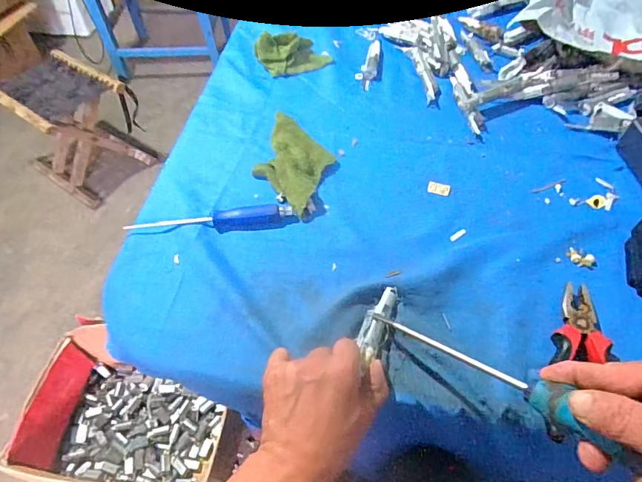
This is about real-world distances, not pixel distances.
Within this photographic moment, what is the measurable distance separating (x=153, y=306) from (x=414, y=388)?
0.868ft

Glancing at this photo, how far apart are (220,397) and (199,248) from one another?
6.36 inches

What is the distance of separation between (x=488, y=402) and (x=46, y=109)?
1.37 m

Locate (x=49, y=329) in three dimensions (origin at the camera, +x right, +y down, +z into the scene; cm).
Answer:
(-71.5, 23.3, 113.5)

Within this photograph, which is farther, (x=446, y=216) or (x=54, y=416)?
(x=54, y=416)

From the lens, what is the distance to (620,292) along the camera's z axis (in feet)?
1.44

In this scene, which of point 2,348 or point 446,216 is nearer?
point 446,216

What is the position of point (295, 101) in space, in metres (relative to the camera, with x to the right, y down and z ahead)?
(-0.038, -0.210, 0.649)

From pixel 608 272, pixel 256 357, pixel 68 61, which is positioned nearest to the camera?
pixel 256 357

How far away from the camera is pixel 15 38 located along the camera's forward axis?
1813mm

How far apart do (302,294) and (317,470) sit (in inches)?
6.88

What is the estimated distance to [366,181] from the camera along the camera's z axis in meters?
0.54

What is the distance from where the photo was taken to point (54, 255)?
4.089ft

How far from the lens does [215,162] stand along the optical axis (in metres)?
0.56

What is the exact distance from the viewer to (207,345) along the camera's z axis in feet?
1.36

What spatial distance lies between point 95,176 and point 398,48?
1142 millimetres

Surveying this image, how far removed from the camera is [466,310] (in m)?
0.43

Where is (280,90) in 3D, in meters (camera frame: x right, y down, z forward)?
(-0.062, -0.233, 0.666)

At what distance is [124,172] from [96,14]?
0.63 meters

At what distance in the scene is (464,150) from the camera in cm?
57.7

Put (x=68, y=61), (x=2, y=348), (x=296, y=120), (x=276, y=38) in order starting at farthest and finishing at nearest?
(x=68, y=61) > (x=2, y=348) > (x=276, y=38) > (x=296, y=120)

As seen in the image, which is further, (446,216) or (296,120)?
(296,120)

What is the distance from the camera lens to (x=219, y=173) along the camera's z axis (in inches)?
21.77
